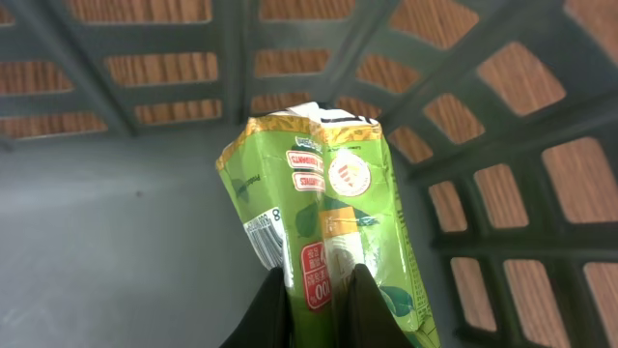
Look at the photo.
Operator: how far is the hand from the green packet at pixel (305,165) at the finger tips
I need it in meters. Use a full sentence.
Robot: From the fingertips, the distance to the green packet at pixel (305,165) comes to 0.039 m.
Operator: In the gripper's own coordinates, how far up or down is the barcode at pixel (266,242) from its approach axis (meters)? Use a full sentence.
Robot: From the hand camera's perspective, the barcode at pixel (266,242) is offset from the gripper centerline by 0.020 m up.
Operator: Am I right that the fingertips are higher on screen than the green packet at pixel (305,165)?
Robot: No.
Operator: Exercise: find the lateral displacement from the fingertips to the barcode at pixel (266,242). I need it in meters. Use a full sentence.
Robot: The lateral move that lines the hand up with the barcode at pixel (266,242) is 0.010 m to the left.
